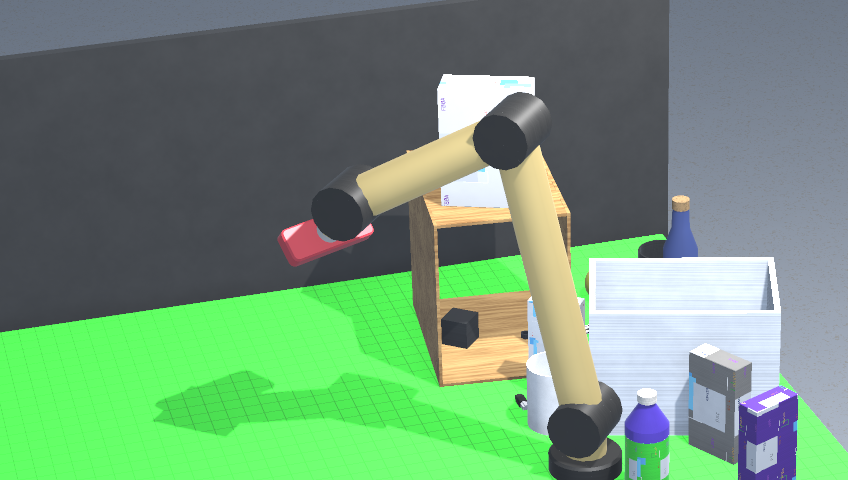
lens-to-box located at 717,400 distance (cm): 390
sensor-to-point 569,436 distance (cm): 385
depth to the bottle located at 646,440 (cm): 378
